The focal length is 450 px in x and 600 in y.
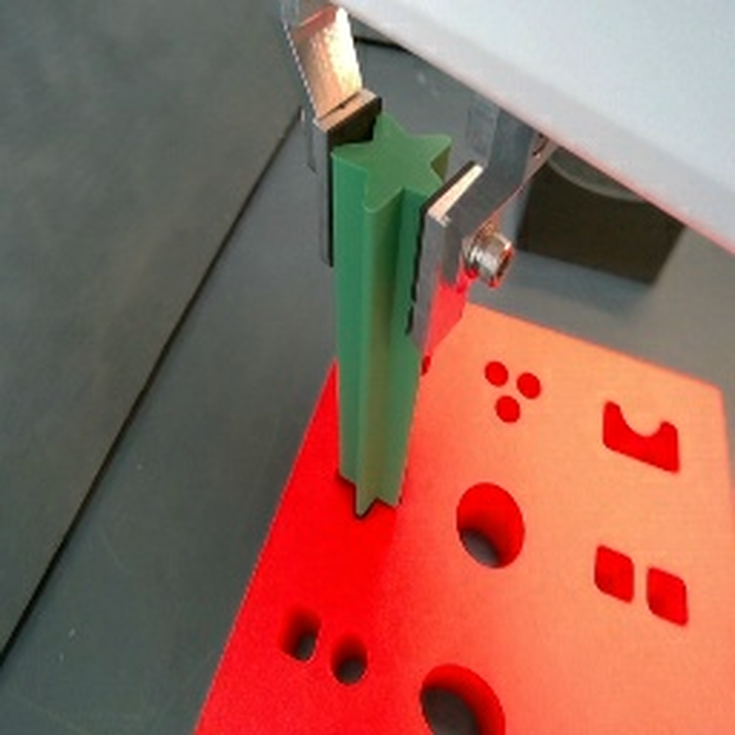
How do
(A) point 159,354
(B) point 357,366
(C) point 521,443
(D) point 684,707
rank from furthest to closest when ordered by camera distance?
(A) point 159,354 → (C) point 521,443 → (D) point 684,707 → (B) point 357,366

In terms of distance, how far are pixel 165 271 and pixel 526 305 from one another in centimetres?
29.1

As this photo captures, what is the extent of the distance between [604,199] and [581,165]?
0.338ft

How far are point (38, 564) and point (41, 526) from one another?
0.016 meters

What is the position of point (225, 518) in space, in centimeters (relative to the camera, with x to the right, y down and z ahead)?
(-8.6, 7.1, 28.9)

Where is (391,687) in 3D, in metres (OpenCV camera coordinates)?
(0.015, 0.107, 0.200)

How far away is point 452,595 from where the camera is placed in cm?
21.8

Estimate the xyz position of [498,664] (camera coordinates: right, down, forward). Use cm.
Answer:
(6.4, 10.1, 20.4)

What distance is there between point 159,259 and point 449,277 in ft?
0.977

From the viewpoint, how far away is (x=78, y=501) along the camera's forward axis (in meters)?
0.285

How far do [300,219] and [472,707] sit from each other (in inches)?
12.68

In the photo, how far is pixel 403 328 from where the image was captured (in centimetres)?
15.0

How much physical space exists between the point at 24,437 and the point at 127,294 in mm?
99

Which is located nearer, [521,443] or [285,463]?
[521,443]

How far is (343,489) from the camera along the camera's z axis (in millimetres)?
244

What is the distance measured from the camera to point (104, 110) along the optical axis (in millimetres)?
331

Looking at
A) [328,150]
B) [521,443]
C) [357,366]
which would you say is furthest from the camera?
[521,443]

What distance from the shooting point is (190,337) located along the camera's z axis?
1.172ft

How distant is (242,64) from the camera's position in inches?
17.25

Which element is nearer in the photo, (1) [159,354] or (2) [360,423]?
(2) [360,423]

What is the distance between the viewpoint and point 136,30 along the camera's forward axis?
35.9cm

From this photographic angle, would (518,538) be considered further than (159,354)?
No

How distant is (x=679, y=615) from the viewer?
21.7 centimetres
